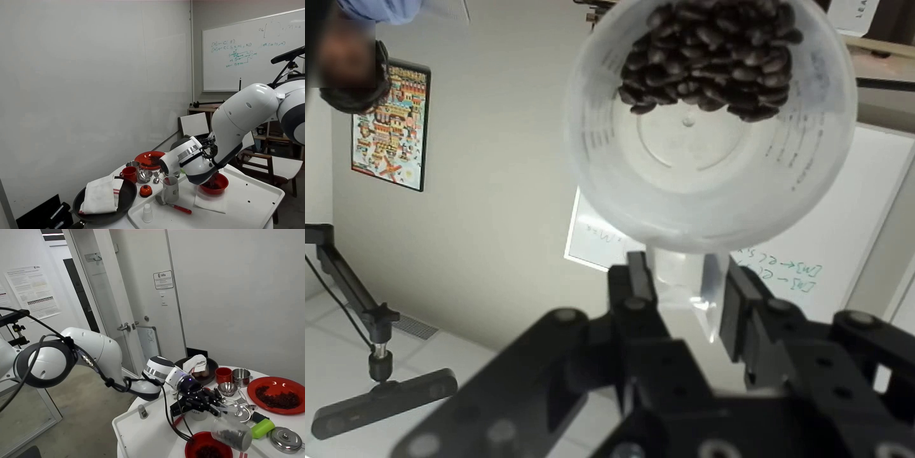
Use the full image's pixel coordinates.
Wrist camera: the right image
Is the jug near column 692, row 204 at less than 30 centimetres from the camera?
Yes.
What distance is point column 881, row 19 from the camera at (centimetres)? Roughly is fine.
160 centimetres.
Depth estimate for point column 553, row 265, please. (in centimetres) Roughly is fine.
267 centimetres.
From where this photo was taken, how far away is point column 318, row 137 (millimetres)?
2827 millimetres.
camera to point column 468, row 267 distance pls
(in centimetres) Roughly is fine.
287 centimetres.
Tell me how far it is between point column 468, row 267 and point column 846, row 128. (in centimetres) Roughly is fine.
291 centimetres.
